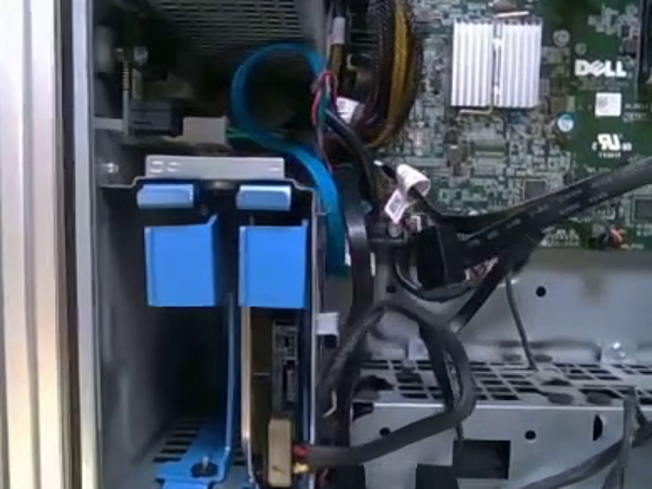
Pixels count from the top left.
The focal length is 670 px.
<question>If I drew a straight line from the surface at x=269, y=44 to the surface at x=575, y=102, how long would it be?</question>
<answer>0.169 m.</answer>
<question>Quick one: depth of the surface at x=151, y=454?</question>
<answer>0.268 m.</answer>
<question>please estimate depth for the surface at x=269, y=44</question>
<answer>0.261 m.</answer>
<question>If you measured straight from the surface at x=212, y=379 to the surface at x=151, y=454 with a ruler, what would you get?</question>
<answer>0.083 m.</answer>
<question>Estimate how far the surface at x=82, y=240 lies from the surface at x=470, y=211 in the physical scene.</question>
<answer>0.206 m.</answer>
<question>Which sits closer to the camera, the surface at x=289, y=97 or the surface at x=212, y=379, in this frame?</question>
<answer>The surface at x=289, y=97.</answer>
<question>I wonder if the surface at x=575, y=102 is further away from the camera than the surface at x=82, y=240. Answer yes or no.</question>
<answer>Yes.</answer>
<question>What's the range from the camera to the surface at x=470, y=211?</question>
<answer>0.343 m.</answer>
